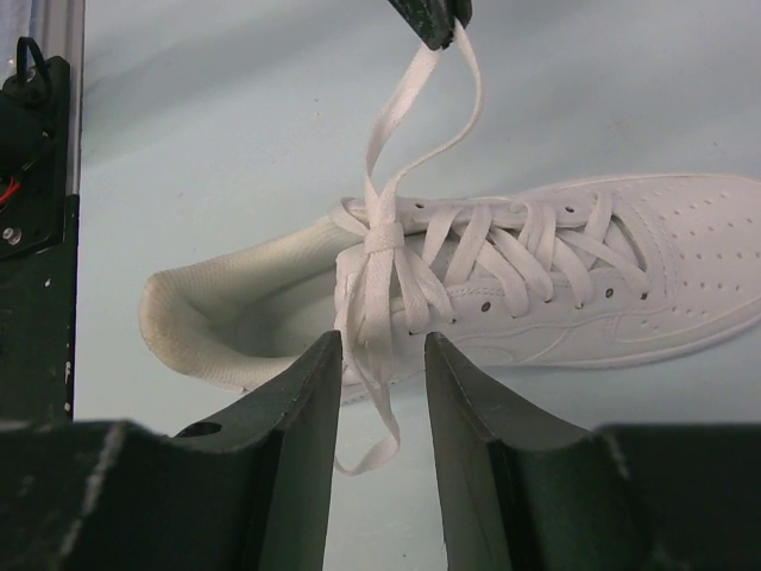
If the shoe were picked up and set down at the small knot, which way would it have moved across the image: left or right?
=> left
Is advancing the gripper 15 mm enough to take its fingertips past the shoe? Yes or no?
=> no
